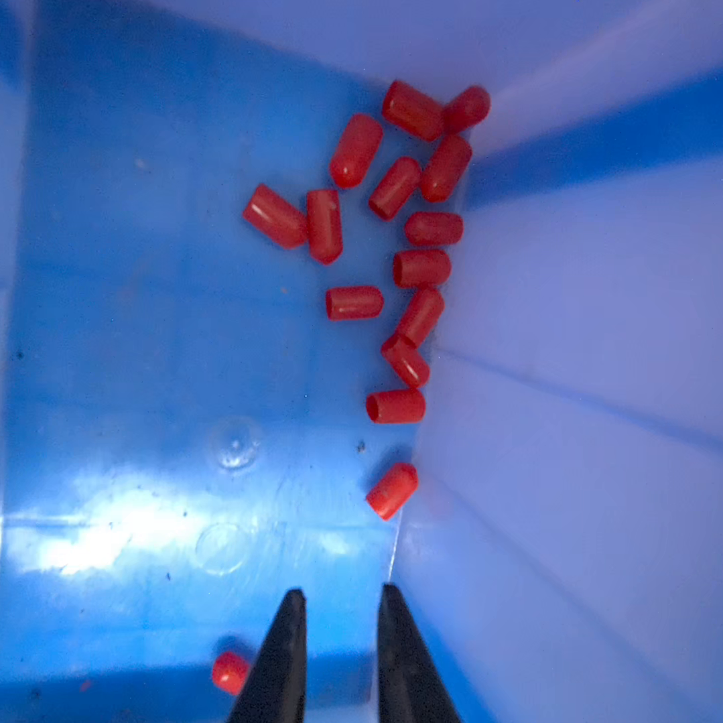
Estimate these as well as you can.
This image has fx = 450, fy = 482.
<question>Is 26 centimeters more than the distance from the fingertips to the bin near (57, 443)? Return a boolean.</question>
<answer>True</answer>
